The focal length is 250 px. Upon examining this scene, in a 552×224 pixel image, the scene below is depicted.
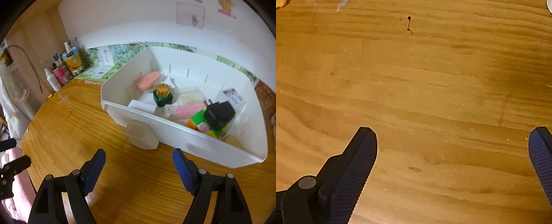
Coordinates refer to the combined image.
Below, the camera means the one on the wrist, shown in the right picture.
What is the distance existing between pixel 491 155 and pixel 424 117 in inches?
3.00

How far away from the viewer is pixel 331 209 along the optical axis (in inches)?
3.00

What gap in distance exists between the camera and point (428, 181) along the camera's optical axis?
0.794ft

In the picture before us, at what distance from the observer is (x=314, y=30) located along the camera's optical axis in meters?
0.331

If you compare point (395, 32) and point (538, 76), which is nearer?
point (538, 76)

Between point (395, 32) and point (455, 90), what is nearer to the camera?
point (455, 90)

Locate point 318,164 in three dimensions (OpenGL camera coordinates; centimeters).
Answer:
(-11.4, -6.5, -28.1)

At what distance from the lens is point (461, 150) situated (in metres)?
0.240

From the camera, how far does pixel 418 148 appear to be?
0.252 metres

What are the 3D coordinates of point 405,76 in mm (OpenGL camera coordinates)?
(-10, 38, -273)

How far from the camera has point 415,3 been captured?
0.292 metres

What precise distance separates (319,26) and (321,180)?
302 millimetres

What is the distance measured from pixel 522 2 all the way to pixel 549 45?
63 mm

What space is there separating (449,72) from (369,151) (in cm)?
17.0

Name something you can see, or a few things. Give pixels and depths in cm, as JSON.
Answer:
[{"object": "wooden table", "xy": [429, 78], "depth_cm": 26.4}]

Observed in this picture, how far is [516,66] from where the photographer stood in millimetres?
240

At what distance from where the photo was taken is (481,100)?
0.244 metres

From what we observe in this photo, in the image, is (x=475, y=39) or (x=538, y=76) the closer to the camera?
(x=538, y=76)
